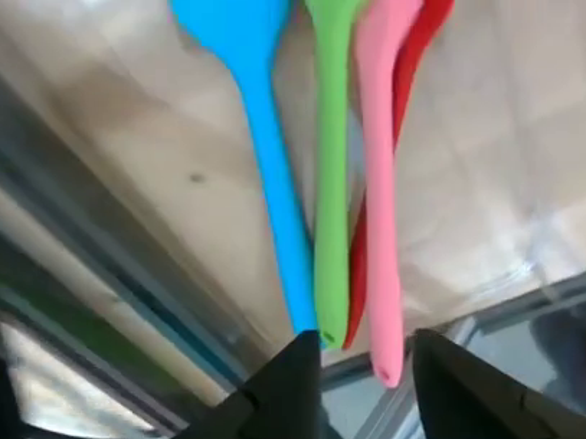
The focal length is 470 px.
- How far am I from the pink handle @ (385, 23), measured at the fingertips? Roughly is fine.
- Approximately 9 cm.
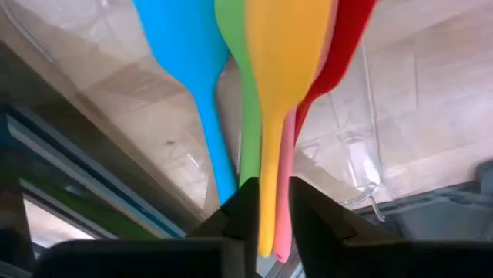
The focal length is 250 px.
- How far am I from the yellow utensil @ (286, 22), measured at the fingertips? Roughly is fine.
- Approximately 6 cm.
